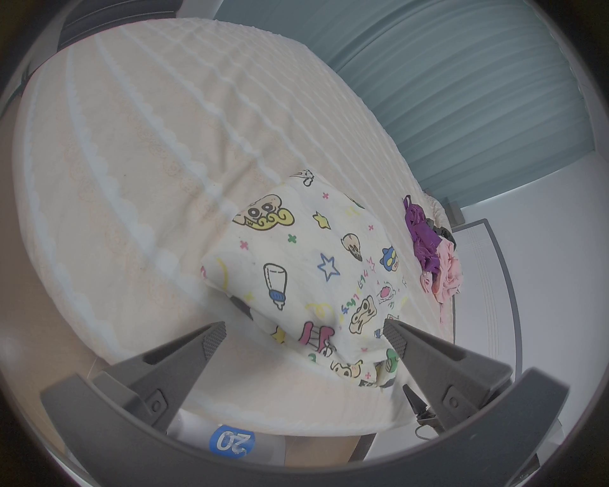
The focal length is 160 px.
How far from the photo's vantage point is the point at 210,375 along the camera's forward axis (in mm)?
96

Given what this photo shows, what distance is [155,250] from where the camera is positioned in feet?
0.32

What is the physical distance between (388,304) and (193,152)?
32.3 cm

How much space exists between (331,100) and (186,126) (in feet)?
1.65

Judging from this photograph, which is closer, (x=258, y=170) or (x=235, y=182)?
(x=235, y=182)

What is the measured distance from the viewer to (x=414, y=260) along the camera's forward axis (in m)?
0.45

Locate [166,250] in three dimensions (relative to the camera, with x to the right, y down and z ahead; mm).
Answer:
(-104, 6, 103)

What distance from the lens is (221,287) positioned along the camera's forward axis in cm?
10.4

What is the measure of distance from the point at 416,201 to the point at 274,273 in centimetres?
89.0

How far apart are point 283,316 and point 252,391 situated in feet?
0.26

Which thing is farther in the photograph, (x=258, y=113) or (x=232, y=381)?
(x=258, y=113)

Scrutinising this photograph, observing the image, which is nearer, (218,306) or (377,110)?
(218,306)

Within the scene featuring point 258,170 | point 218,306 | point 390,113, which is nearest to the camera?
point 218,306

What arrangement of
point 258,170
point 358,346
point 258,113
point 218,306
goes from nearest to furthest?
1. point 218,306
2. point 358,346
3. point 258,170
4. point 258,113

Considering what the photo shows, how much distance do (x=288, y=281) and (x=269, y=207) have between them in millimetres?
63

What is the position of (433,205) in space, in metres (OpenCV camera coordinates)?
(1.013, -0.299, 1.064)

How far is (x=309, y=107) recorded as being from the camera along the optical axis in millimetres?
317

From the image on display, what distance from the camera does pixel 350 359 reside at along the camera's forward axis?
13.2cm

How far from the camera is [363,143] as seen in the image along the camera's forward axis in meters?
0.46

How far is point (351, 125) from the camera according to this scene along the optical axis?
1.509 ft

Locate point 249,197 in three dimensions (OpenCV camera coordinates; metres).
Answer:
(-0.057, -0.048, 0.164)

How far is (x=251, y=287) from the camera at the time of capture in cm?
10.9

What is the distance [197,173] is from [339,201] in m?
0.15
